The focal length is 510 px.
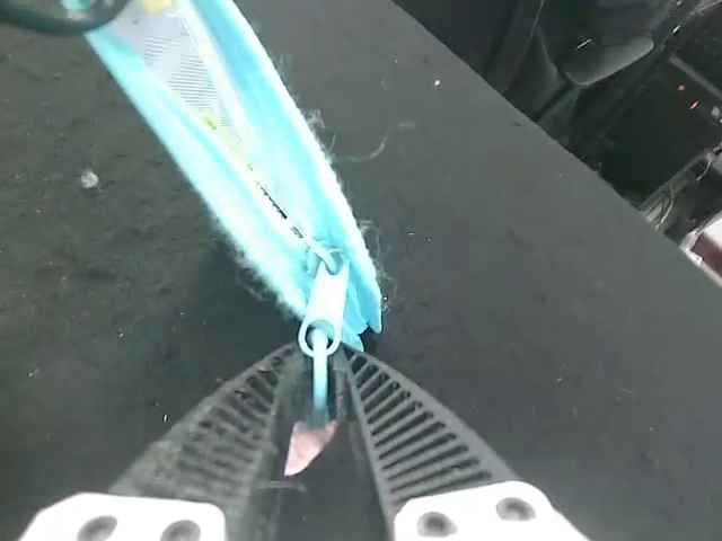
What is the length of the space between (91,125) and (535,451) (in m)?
0.328

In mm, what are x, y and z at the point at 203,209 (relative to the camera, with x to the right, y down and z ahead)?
(-91, -33, 307)

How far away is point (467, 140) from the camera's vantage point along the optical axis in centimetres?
41.3

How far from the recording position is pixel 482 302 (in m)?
0.339

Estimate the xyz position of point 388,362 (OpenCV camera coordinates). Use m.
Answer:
(0.020, 0.057, 0.297)

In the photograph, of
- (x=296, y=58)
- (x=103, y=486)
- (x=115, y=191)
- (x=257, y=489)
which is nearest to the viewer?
(x=257, y=489)

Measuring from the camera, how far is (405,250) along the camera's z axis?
0.341 metres

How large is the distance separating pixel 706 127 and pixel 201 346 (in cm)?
143.7

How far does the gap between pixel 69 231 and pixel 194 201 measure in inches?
2.69

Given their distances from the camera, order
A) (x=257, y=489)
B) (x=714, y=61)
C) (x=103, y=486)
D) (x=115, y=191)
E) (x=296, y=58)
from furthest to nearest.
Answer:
(x=714, y=61) > (x=296, y=58) > (x=115, y=191) > (x=103, y=486) > (x=257, y=489)

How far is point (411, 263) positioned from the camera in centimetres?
33.7

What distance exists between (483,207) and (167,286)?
22.9 centimetres

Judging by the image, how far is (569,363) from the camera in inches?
13.27

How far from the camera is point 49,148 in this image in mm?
296

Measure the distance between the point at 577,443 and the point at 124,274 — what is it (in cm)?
27.9

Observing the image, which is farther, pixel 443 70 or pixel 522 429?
pixel 443 70

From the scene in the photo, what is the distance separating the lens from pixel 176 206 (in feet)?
0.993

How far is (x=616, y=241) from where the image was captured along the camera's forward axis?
0.408m

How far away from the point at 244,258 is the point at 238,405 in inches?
8.08

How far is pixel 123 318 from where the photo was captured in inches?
10.36

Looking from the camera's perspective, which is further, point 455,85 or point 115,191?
point 455,85

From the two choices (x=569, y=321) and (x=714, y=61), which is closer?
(x=569, y=321)

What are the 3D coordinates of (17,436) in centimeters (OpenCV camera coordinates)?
(-14.8, 7.6, 22.5)
